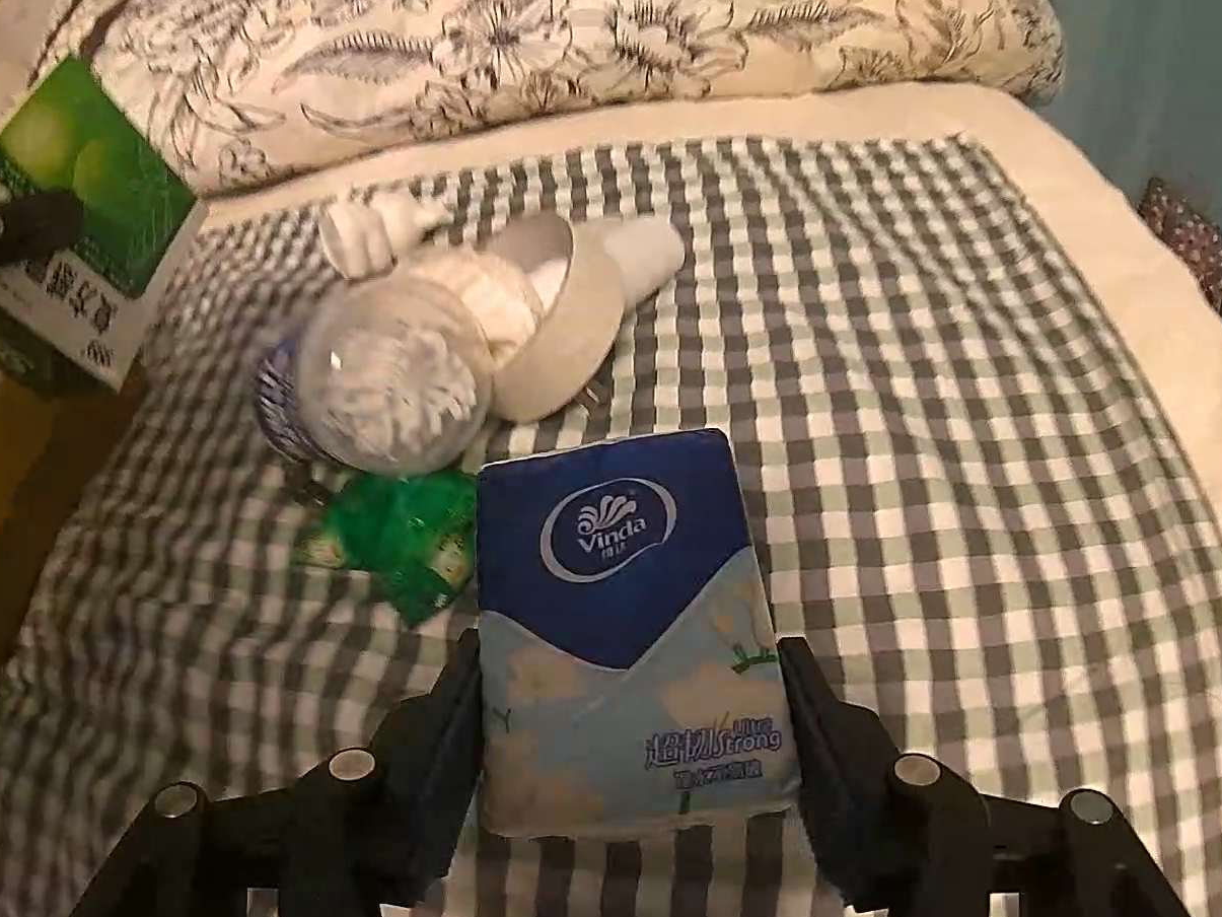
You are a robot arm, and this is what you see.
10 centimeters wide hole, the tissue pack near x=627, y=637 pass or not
yes
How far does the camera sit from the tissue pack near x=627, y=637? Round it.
about 0.10 meters
